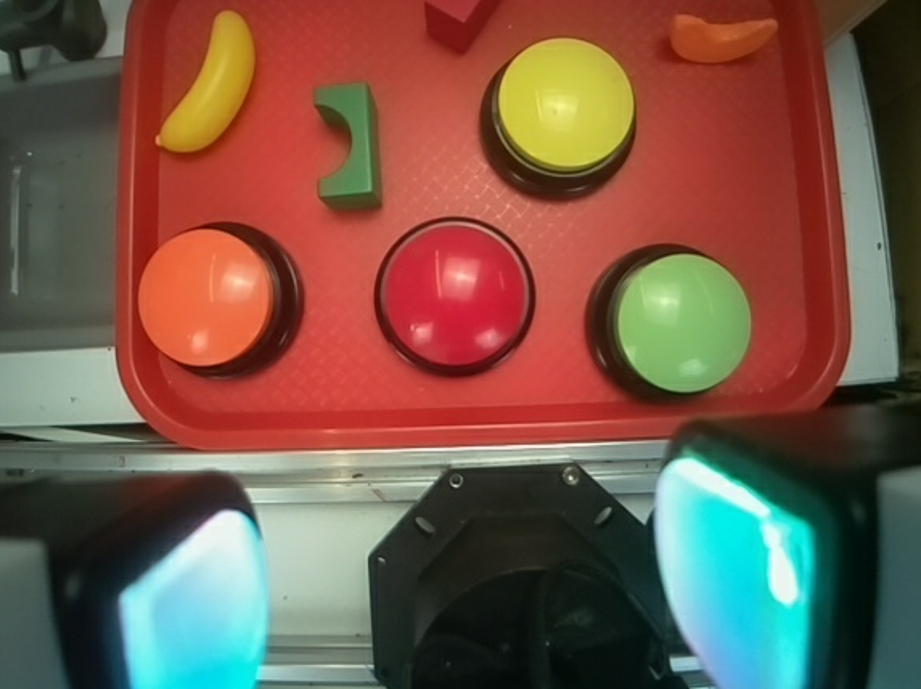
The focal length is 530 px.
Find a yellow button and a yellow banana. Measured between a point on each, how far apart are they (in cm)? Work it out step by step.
Yellow button: pixel (566, 105), depth ≈ 28.0 cm
Yellow banana: pixel (209, 79), depth ≈ 29.7 cm
Difference in the image plane ≈ 20.3 cm
Depth difference = 29.7 - 28.0 = 1.7 cm
Distance = √(difference in the image plane² + depth difference²) = √(20.3² + 1.7²) = 20.4 cm
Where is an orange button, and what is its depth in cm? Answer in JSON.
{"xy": [209, 296], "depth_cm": 27.4}
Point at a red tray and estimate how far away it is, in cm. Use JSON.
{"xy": [463, 411], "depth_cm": 30.7}
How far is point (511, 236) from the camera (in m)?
0.311
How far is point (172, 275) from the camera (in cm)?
27.4
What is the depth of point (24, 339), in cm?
31.5
